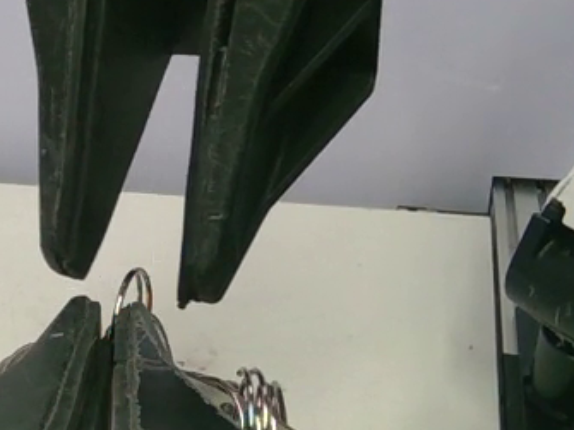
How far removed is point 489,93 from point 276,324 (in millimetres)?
316

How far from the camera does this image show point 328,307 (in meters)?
0.66

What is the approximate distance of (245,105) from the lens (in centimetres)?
14.0

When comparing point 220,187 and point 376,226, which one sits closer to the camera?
point 220,187

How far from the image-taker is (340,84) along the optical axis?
18.7cm

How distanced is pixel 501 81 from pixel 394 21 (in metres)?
0.12

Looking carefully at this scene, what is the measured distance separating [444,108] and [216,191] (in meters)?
0.67

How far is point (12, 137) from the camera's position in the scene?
0.90 metres

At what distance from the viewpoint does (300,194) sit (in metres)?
0.86

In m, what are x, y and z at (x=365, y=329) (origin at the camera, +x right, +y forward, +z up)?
(0.062, 0.633, -0.095)

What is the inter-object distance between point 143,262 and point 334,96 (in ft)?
1.82

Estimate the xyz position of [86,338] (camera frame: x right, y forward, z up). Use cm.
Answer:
(-3.2, 11.5, -2.0)

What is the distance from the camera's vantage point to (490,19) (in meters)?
0.73

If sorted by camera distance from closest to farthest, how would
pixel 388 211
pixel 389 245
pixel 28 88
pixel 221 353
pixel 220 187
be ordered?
pixel 220 187 < pixel 221 353 < pixel 389 245 < pixel 388 211 < pixel 28 88

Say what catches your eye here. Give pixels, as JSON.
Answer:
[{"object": "keyring", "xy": [257, 401]}]

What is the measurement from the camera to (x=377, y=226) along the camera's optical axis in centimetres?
76.5

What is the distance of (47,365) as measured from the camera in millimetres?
99

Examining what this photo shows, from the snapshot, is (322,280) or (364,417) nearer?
(364,417)
